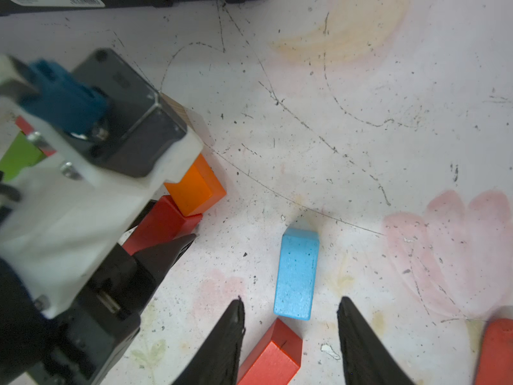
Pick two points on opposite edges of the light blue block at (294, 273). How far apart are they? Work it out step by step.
Actual size ≈ 2.8 cm
Edges: (278, 271), (315, 276)
Size in the image = √((315 - 278)² + (276 - 271)²) = 37 px
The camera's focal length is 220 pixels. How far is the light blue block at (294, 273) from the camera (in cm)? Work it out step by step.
Depth = focal length · actual size / size in the image = 220 · 2.8 / 37 = 16.6 cm
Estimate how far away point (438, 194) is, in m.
0.180
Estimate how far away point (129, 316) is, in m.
0.106
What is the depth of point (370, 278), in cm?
18.6
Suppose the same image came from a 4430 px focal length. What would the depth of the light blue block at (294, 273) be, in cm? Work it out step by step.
Depth = focal length · actual size / size in the image = 4430 · 2.8 / 37 = 335.2 cm
